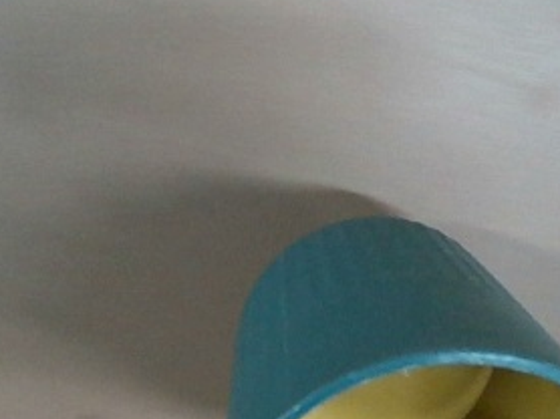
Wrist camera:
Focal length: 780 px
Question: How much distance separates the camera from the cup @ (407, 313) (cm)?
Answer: approx. 13.9 centimetres

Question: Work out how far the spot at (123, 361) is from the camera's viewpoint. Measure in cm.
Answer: approx. 26.7 centimetres

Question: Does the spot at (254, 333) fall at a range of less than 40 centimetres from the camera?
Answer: yes

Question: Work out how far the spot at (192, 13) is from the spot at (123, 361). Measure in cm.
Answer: approx. 11.9 centimetres

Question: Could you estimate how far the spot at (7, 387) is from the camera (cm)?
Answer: approx. 27.3 centimetres

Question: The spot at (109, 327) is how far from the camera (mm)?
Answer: approx. 265 millimetres

